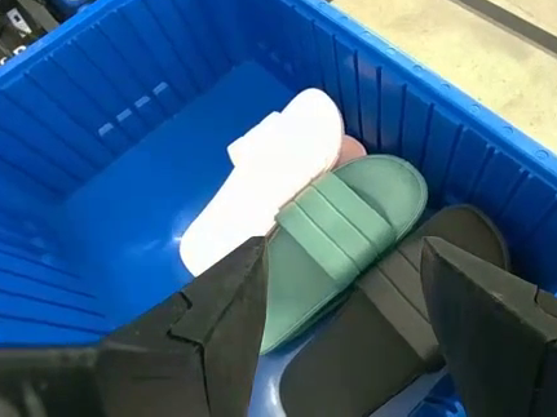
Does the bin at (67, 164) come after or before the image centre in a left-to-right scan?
Before.

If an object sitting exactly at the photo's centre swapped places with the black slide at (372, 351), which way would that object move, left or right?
Right.

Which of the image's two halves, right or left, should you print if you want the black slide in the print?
Right.

